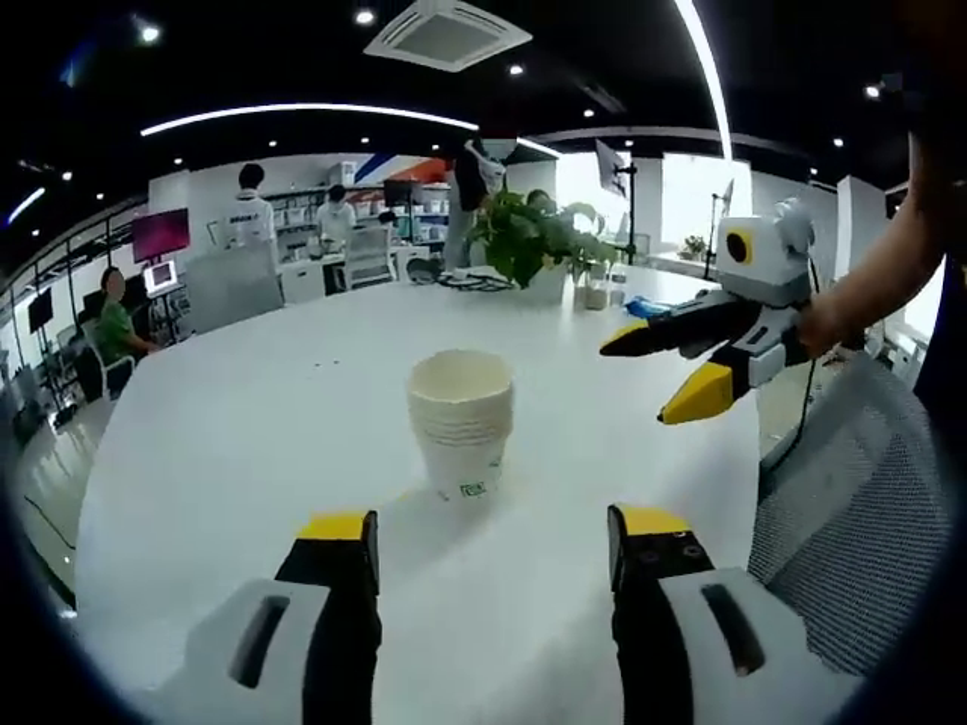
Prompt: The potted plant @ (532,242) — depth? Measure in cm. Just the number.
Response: 71.5

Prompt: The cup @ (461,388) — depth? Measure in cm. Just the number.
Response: 22.1

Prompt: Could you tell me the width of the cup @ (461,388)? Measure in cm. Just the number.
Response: 6.3

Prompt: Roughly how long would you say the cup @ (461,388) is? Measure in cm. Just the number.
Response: 10.9

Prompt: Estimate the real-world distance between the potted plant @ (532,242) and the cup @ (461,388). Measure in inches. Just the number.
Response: 23.2

